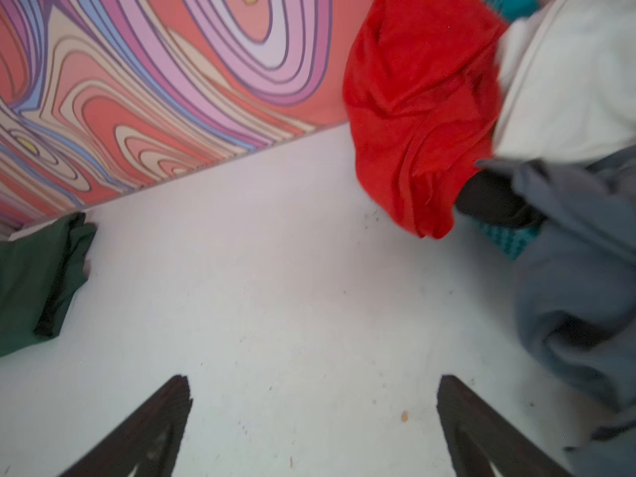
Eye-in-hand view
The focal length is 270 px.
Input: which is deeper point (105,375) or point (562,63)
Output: point (105,375)
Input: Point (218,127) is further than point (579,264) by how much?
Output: 32.9 cm
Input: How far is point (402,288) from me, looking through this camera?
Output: 28.5 cm
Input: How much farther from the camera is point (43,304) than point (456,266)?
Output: 12.4 cm
